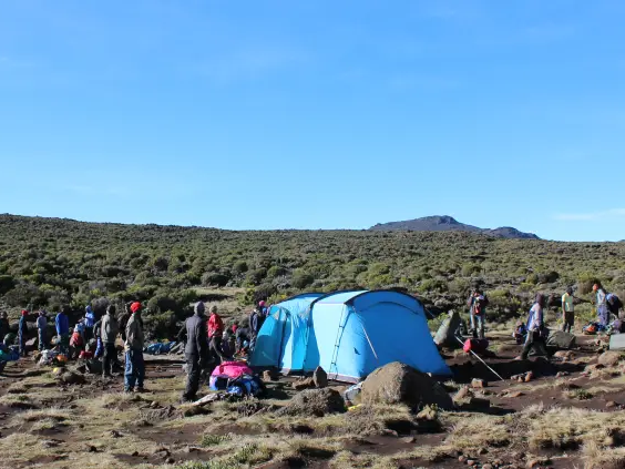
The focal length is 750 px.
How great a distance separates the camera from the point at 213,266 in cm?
4036

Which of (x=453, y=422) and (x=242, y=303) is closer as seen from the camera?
(x=453, y=422)

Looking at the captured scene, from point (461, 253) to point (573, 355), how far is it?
1357 inches

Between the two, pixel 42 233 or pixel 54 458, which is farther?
pixel 42 233

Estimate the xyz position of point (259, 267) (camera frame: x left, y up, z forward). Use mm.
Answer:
(2809, -1764, 39375)

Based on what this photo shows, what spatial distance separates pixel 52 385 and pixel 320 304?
17.7 ft

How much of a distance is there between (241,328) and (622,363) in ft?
30.4

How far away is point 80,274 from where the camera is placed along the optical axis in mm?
36204

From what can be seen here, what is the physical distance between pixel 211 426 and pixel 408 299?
6029mm

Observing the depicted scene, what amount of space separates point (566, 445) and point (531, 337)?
279 inches

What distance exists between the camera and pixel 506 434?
8.75 metres

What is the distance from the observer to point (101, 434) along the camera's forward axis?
9.55m

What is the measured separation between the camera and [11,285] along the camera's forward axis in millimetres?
30605

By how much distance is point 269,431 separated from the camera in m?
9.22

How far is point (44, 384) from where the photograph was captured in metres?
14.0

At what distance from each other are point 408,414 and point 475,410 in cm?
118

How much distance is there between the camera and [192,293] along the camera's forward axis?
94.7 feet

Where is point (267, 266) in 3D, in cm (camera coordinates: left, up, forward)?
(246, -174, 4032)

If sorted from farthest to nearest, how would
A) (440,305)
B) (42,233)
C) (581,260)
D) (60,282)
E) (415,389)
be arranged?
1. (42,233)
2. (581,260)
3. (60,282)
4. (440,305)
5. (415,389)

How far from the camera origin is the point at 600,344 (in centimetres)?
1717

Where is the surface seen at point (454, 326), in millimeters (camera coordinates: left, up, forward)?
(-3308, -2156, 17822)

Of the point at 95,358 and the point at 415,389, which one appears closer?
the point at 415,389

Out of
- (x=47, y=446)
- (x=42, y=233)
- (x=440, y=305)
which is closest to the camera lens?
(x=47, y=446)
